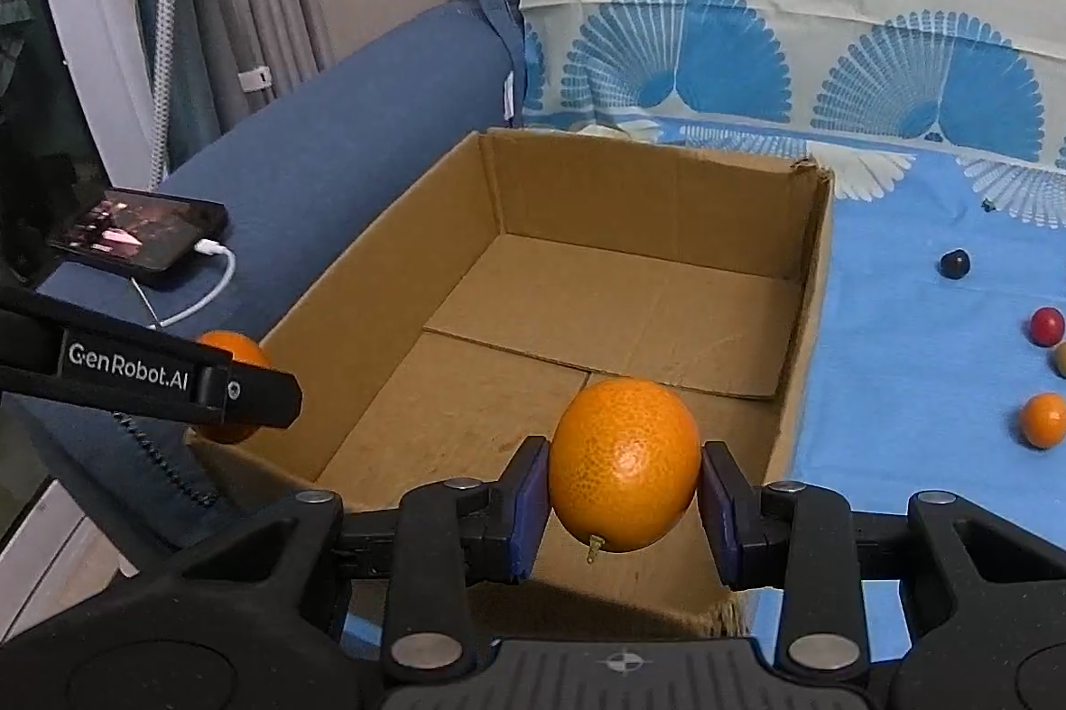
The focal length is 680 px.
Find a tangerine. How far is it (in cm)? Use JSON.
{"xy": [625, 441], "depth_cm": 12.8}
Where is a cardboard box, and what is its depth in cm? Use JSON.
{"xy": [541, 266], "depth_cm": 55.0}
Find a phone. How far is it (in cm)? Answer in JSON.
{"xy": [129, 234], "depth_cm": 37.2}
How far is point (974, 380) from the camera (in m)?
0.458
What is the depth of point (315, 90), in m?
0.589
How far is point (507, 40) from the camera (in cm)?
75.4
